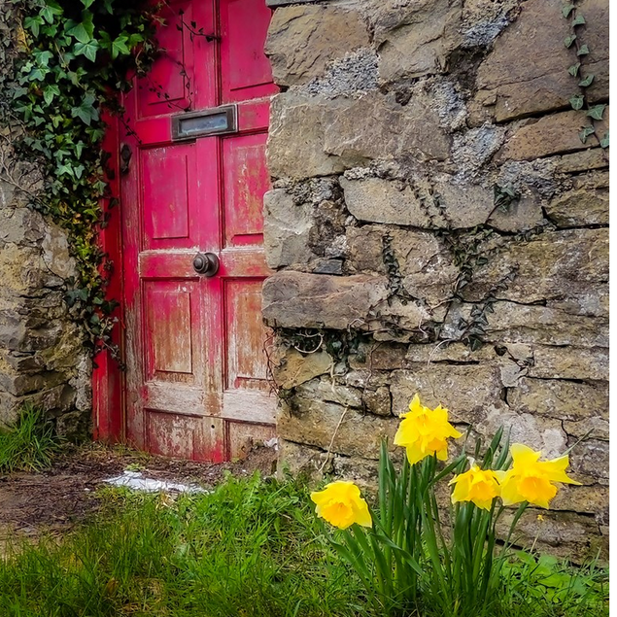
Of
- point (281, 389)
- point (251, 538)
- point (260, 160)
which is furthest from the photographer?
point (260, 160)

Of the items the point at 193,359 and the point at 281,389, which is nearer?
the point at 281,389

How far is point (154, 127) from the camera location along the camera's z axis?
3322 millimetres

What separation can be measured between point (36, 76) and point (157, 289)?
113cm

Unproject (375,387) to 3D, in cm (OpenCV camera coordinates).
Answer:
(23, 27, 233)

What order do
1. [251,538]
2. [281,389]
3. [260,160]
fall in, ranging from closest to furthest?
[251,538] → [281,389] → [260,160]

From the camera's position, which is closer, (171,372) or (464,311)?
(464,311)

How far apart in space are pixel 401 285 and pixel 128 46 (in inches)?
75.2

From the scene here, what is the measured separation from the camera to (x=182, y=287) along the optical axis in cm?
328

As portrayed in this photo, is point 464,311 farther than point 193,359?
No

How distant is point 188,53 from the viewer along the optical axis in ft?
10.5

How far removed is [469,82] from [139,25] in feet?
5.98

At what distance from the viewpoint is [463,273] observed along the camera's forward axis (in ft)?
7.14

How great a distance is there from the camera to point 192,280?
3.24 meters

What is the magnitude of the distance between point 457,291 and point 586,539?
32.4 inches

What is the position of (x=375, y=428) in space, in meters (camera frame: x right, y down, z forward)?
(0.23, 0.41, 2.34)

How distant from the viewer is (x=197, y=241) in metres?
3.21

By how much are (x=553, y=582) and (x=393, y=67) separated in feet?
5.42

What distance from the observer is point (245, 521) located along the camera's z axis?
7.47 feet

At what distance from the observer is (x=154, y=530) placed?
2209 mm

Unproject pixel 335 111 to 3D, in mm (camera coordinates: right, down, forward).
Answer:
(94, -683, 2366)

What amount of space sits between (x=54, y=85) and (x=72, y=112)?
138mm

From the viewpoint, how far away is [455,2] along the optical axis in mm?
2168
